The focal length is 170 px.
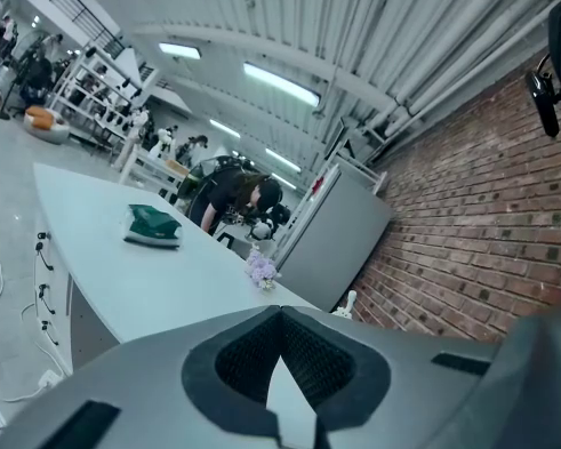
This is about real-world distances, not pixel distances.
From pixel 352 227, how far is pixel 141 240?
1.15m

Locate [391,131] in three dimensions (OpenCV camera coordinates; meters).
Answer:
(1.249, -1.035, 1.616)

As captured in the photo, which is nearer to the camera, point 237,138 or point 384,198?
point 384,198

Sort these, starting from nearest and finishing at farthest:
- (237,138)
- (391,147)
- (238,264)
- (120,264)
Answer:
(120,264) < (238,264) < (391,147) < (237,138)

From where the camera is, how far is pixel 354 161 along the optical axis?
1691mm

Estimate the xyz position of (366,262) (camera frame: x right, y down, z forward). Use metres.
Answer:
(0.665, 0.294, 1.255)

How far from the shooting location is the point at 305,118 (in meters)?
2.96

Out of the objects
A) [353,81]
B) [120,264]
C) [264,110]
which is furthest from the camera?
[264,110]

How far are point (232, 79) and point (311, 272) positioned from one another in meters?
3.75

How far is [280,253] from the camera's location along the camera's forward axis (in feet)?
3.79

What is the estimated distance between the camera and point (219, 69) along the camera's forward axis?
2545 millimetres

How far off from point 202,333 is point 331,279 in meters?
1.20

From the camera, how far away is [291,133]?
3.45 metres

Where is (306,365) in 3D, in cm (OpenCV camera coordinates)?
(1.4, 7.6, 7.8)

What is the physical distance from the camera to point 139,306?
0.22 metres

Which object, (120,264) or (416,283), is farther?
(416,283)

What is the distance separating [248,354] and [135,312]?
263 mm

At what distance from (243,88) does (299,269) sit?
142.42 inches

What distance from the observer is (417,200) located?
1.03 metres

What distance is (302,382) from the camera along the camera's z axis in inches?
3.13

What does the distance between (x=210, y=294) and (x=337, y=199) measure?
1.00m

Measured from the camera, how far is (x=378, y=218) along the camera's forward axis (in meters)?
1.14

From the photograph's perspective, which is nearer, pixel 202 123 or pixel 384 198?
pixel 384 198
